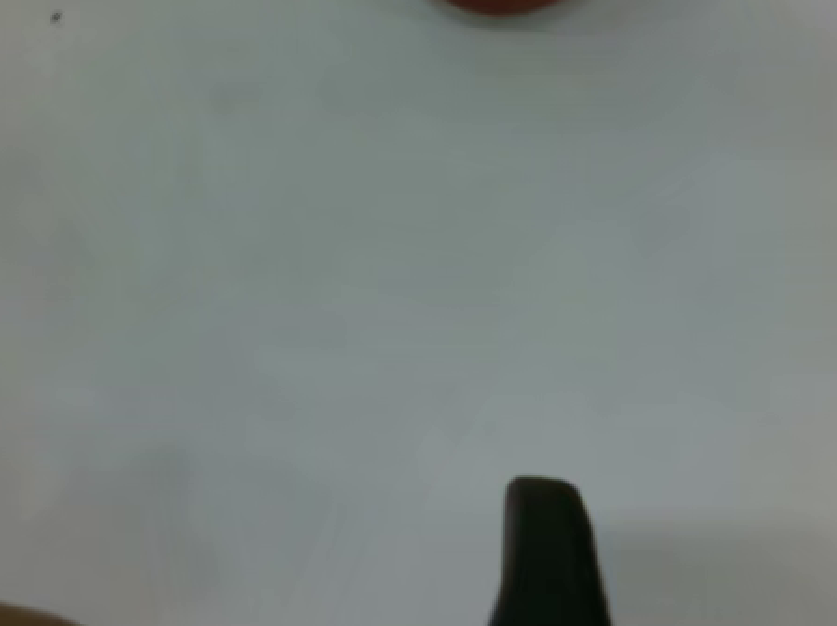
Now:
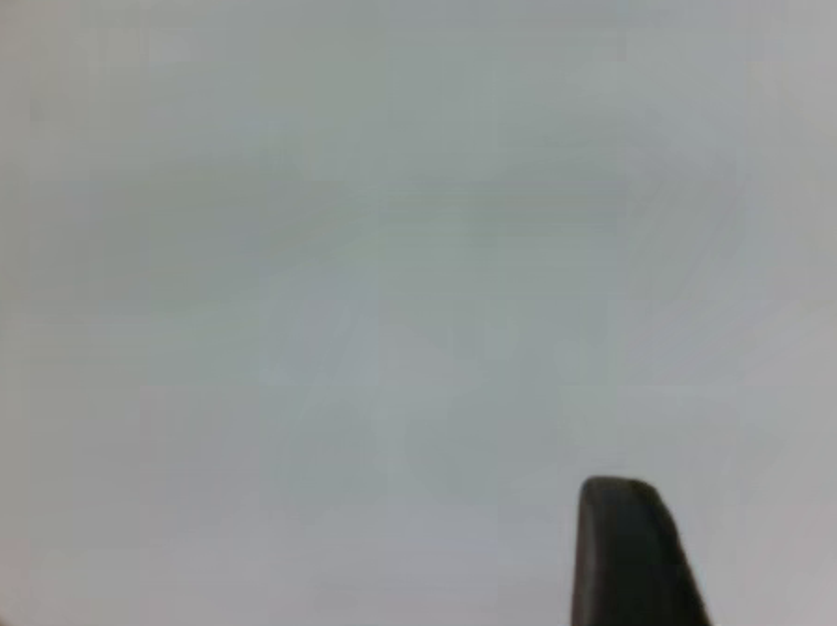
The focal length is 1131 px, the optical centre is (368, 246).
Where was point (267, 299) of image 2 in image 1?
[430, 362]
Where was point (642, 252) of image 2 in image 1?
out of view
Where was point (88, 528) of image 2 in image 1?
[204, 582]
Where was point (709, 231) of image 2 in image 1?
out of view
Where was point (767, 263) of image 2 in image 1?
out of view
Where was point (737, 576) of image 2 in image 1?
out of view
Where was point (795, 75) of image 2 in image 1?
out of view
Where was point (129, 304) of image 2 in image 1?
[279, 339]
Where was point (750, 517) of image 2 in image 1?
out of view
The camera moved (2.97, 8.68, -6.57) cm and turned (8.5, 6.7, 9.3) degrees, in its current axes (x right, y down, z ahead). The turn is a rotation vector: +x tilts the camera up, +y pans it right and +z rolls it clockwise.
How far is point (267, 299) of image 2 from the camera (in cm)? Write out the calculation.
Same point in image 1: (430, 362)
Lens distortion: small
With the camera's turn undone = (430, 362) rotated by (-8.5, -6.7, -9.3) degrees = (330, 534)
Parallax in y = 534 - 299 = 235 px
Pixels from centre = 534 - 246 = 288 px
Depth = (focal length × move down - pixels from centre × move ahead) / parallax = (1131 × 8.68 - 288 × (-6.57)) / 235 = (9817.08 - (-1892.16)) / 235 = 11709.24 / 235 = 49.8 cm
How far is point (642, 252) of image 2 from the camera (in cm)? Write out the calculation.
Same point in image 1: out of view, so can't triangulate
Estimated depth ≈ 49.5 cm
